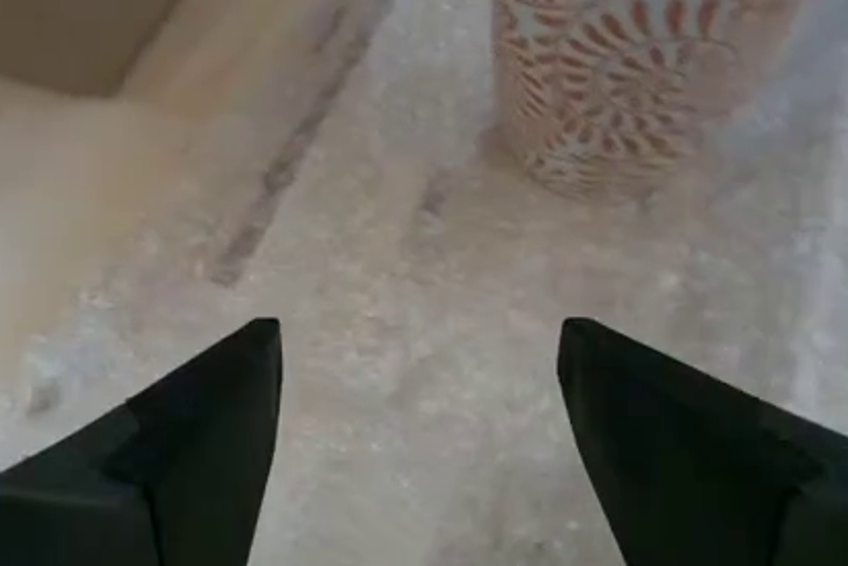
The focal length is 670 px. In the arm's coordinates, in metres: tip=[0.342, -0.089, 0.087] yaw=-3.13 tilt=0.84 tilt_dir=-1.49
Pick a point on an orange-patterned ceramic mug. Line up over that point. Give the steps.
Orange-patterned ceramic mug: at (690, 11)
Going straight down, the gripper lands at: (433, 453)
Gap right in the picture: about 0.057 m
Gap up in the picture: about 0.071 m
Picture right, in the arm's axes = (cos(yaw), sin(yaw)) = (cos(-3.13), sin(-3.13)) = (-1.000, -0.012)
Picture up, in the arm's axes = (-sin(yaw), cos(yaw)) = (0.012, -1.000)
Move = gap right * picture right + gap up * picture up = 0.057 * (-1.000, -0.012) + 0.071 * (0.012, -1.000) = (-0.056, -0.072) m
Target = tip + move = (0.342, -0.089) + (-0.056, -0.072) = (0.286, -0.161) m
Length of the move = sqrt((-0.056)^2 + (-0.072)^2) = 0.091 m
Lined up to begin with (within 0.02 m)? 0.091 >= 0.02, so no
